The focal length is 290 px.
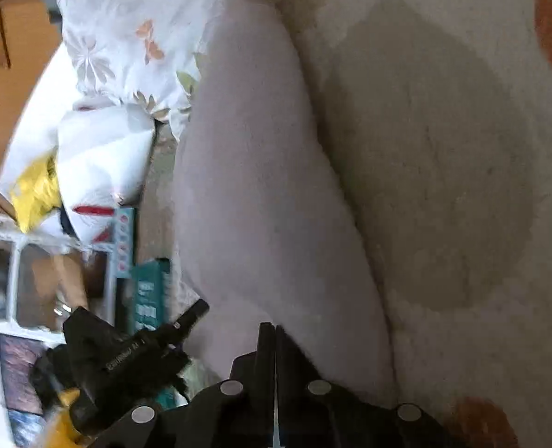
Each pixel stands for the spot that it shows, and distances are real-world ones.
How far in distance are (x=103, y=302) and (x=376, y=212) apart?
114.3cm

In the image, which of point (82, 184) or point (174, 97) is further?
point (82, 184)

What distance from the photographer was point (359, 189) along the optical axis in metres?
0.088

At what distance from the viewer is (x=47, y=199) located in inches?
27.09

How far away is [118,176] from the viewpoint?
714 millimetres

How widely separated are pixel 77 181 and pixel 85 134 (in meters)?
0.135

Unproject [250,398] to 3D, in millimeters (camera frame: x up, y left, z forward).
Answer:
(-49, 7, 70)

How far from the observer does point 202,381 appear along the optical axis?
26.2cm

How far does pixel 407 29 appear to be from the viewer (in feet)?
0.233

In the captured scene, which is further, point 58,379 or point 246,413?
point 58,379

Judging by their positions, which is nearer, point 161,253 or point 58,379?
point 58,379

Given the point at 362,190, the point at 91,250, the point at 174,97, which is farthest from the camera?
the point at 91,250

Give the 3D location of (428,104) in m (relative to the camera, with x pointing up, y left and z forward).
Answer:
(0.034, -0.041, 0.066)

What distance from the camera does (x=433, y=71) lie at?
6.4 centimetres

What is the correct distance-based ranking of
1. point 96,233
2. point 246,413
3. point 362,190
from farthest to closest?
point 96,233 → point 362,190 → point 246,413

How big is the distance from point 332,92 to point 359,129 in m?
0.025

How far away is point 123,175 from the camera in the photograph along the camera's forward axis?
2.359 ft

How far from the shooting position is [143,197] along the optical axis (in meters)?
0.747

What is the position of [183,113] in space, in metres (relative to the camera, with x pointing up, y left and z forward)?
(0.203, 0.165, 0.472)

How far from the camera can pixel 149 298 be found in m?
0.513

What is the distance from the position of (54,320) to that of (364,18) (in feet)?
4.277

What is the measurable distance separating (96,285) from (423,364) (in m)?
1.161
